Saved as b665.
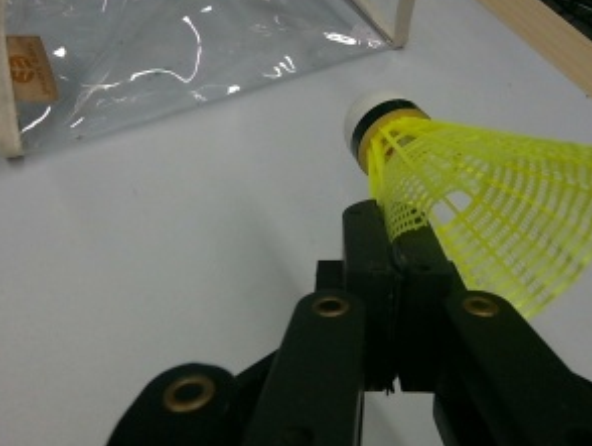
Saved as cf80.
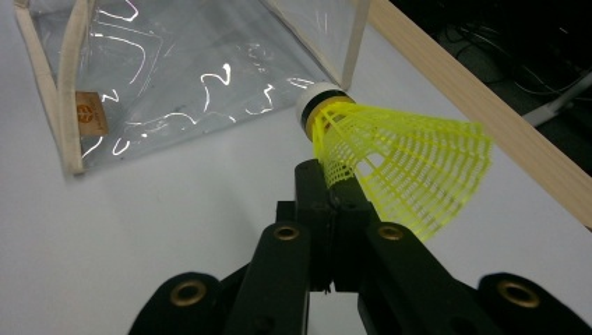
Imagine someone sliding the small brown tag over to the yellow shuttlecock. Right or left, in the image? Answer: Right
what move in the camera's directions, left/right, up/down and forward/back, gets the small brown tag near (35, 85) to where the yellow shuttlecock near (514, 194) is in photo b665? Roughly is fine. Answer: Right: 20 centimetres, down: 6 centimetres and back: 10 centimetres
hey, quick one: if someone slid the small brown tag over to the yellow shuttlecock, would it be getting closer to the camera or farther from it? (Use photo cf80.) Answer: Closer
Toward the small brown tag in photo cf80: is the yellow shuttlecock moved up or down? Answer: Up
